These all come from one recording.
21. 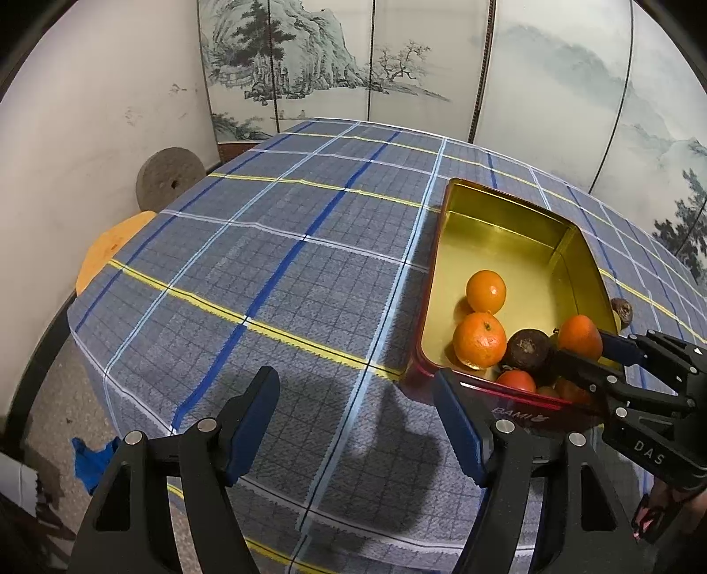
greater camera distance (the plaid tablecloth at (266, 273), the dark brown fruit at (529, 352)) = plaid tablecloth
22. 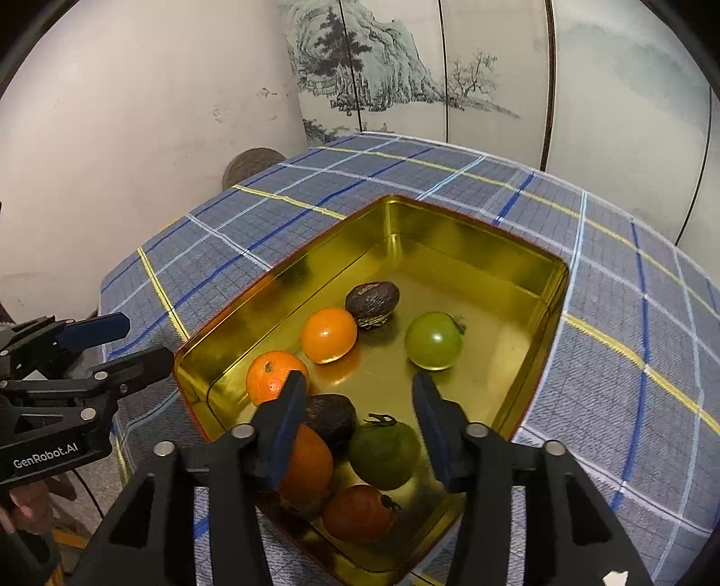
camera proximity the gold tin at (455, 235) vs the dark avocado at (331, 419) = dark avocado
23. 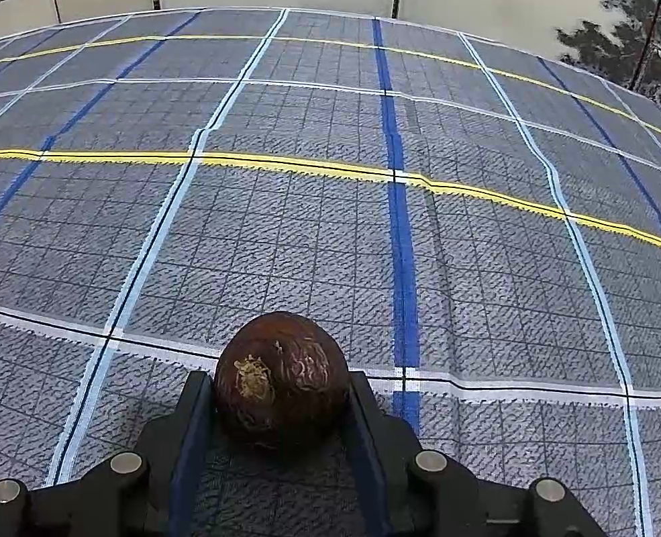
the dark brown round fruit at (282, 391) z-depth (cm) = 9.7
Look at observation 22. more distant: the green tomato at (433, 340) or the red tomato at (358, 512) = green tomato
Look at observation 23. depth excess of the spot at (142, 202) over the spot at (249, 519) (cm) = 7.9
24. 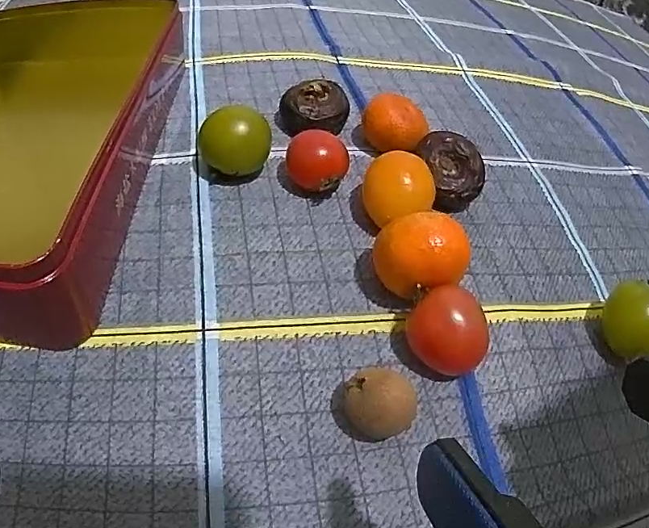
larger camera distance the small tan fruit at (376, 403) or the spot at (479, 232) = spot at (479, 232)
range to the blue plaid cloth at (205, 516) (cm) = 14.2
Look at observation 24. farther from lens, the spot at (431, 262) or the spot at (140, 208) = spot at (140, 208)
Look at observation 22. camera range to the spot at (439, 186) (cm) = 35.3
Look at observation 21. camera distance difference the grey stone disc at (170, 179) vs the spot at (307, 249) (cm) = 87.0
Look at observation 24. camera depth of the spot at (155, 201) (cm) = 22.9
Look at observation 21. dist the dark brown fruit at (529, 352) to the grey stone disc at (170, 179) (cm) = 163.4
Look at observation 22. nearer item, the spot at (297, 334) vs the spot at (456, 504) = spot at (456, 504)
